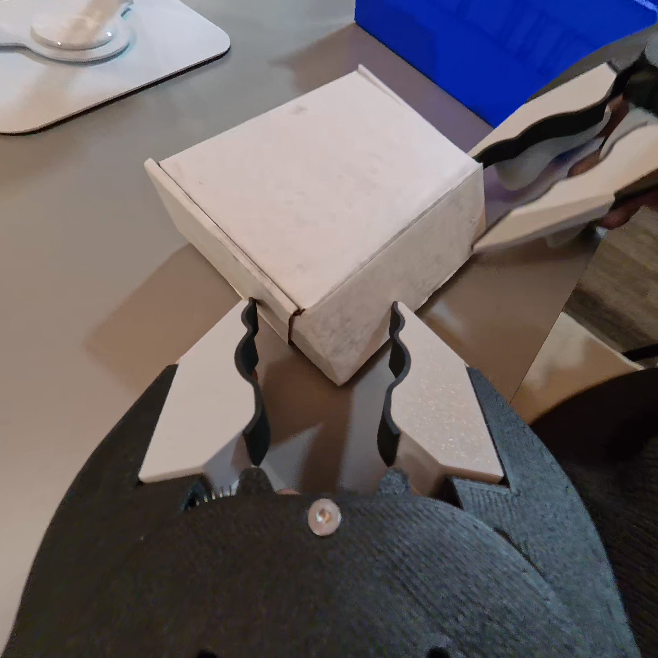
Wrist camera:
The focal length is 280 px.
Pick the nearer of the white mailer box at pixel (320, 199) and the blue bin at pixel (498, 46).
white mailer box
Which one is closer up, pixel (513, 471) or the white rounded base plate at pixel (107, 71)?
pixel (513, 471)
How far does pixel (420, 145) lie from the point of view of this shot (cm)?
16.1
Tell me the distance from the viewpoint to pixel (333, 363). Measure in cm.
13.8
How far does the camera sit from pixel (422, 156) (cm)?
15.7
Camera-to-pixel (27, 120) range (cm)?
20.5
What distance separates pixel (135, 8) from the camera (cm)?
27.4
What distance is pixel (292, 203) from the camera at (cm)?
13.3
